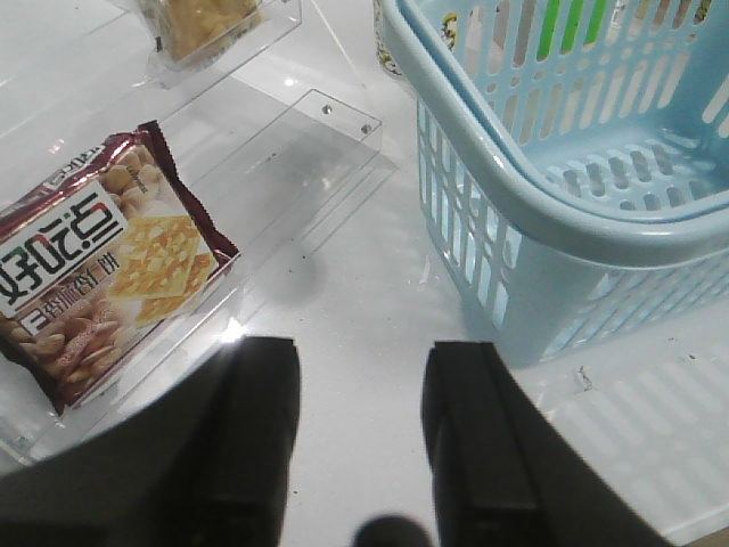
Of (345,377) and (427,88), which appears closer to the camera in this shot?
(427,88)

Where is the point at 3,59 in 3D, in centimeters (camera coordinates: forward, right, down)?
(58.8, -37.8, -19.7)

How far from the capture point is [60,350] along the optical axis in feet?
1.06

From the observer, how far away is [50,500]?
0.208 ft

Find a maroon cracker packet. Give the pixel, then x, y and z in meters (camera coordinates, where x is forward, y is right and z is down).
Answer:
(104,262), at (0.325, -0.151, 0.008)

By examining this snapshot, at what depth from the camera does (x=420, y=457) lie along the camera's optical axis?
340 mm

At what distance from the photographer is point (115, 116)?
530 millimetres

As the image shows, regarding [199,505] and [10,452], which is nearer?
[199,505]

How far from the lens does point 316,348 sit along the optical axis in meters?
0.39

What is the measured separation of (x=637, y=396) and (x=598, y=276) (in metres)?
0.15

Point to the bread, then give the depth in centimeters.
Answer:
(199, 23), 38.2 centimeters

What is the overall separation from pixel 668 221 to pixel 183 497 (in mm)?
196

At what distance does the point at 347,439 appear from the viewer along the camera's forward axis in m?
0.35

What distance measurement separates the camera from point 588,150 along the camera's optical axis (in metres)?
0.48

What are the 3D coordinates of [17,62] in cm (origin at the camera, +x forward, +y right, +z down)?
(58.5, -36.1, -19.3)

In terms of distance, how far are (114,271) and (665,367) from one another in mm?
355

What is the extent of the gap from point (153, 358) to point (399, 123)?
0.30 metres

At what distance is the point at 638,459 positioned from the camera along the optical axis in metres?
0.34

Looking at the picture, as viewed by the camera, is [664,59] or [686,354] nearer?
[686,354]
